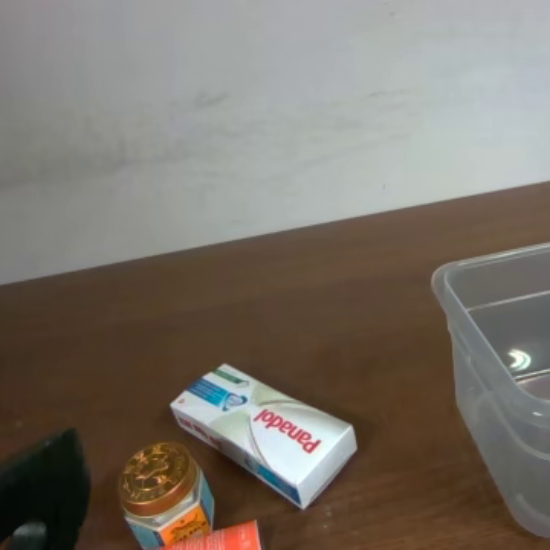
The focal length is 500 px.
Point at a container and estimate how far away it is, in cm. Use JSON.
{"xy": [165, 491], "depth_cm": 24.1}
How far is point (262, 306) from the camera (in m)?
0.479
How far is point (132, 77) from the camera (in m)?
0.525
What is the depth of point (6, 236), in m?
0.582
